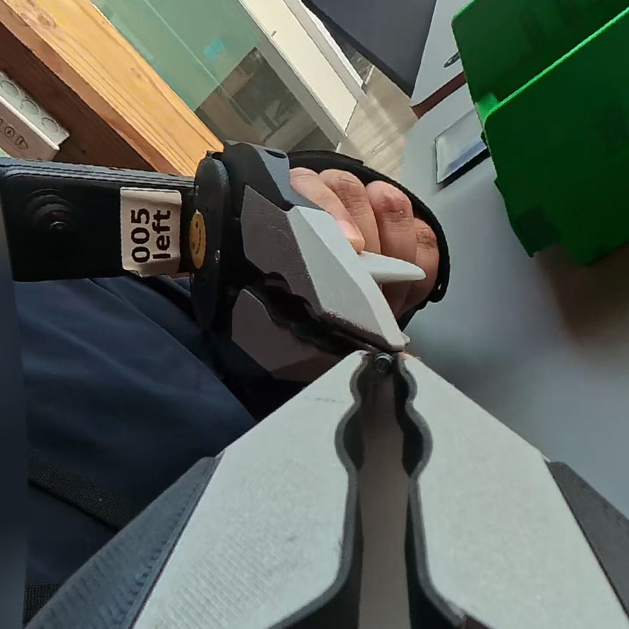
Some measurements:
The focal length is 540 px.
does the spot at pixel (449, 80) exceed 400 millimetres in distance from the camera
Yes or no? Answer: yes
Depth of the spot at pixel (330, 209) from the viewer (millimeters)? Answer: 228 millimetres
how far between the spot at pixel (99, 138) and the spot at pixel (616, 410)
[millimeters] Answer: 862 millimetres
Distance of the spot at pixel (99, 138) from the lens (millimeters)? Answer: 898 millimetres
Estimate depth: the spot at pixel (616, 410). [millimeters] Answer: 206 millimetres
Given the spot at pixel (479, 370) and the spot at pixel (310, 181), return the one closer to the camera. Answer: the spot at pixel (310, 181)
